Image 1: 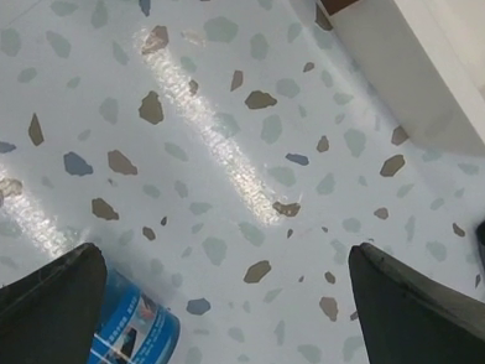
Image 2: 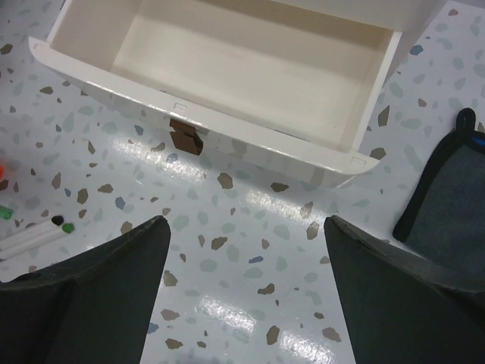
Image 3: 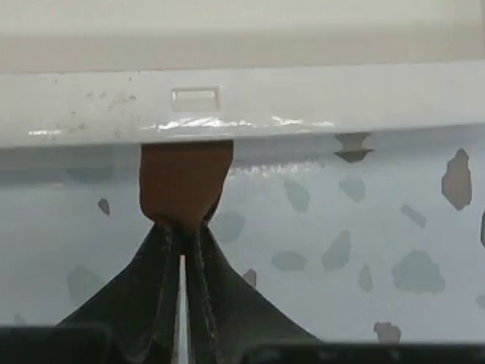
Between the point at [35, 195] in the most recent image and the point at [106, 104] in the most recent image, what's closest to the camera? point at [106, 104] in the most recent image
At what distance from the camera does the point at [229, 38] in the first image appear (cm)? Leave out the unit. 30.4
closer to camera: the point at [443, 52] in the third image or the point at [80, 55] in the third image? point at [80, 55] in the third image
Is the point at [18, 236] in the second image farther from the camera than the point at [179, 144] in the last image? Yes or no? yes
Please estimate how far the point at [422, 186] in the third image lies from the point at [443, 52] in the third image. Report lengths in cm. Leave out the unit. 4.8
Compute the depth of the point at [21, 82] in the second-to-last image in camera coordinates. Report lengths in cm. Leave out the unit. 39.3
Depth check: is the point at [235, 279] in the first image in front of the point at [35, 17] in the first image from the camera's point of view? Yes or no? no
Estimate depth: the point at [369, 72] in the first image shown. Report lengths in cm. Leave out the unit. 32.2
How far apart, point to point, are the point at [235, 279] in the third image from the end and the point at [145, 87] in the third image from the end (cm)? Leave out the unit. 13.8
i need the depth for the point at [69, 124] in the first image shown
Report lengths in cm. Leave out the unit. 28.8
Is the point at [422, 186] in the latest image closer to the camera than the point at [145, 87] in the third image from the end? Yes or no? yes
